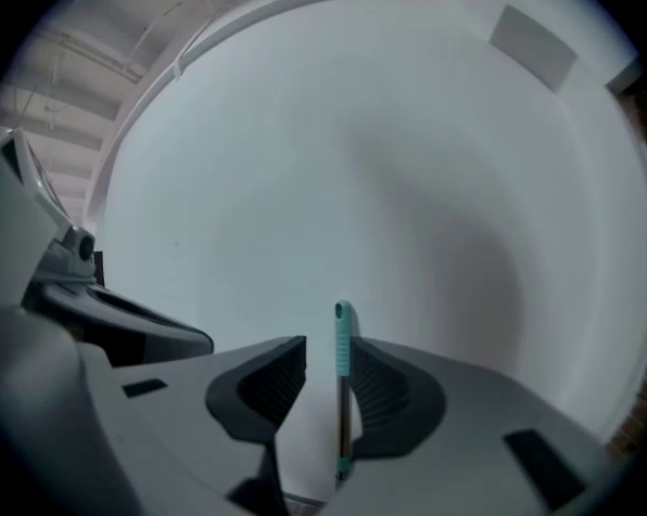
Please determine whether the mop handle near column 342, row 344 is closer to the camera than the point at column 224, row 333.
yep
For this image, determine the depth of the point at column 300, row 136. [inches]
8.9 in
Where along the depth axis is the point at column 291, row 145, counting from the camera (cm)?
23.1 cm
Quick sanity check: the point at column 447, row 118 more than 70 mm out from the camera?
yep
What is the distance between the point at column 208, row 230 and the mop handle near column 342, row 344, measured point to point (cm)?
30.7 cm
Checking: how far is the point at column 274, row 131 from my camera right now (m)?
0.239 m
